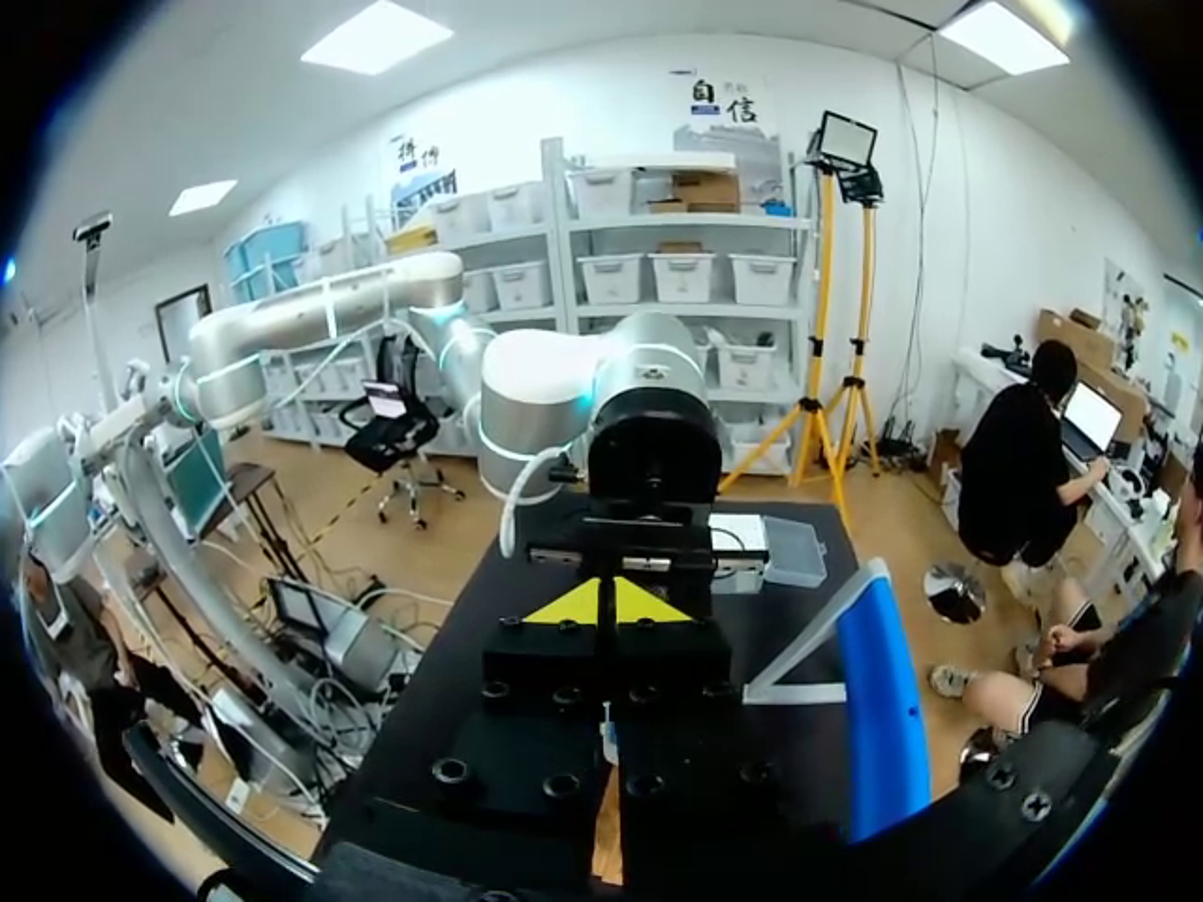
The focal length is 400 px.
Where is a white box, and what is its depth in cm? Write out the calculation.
Pixel: (611, 277)
Edges: (585, 279), (640, 279)
Size in pixels = 640 − 585 = 55 px
Physical size ≈ 25.0 cm
Distance from the camera = focal length × physical size ÷ size in pixels = 400 × 25.0 ÷ 55 = 181.8 cm
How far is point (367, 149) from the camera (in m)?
1.992
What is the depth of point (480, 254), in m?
2.184
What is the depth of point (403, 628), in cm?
135.4
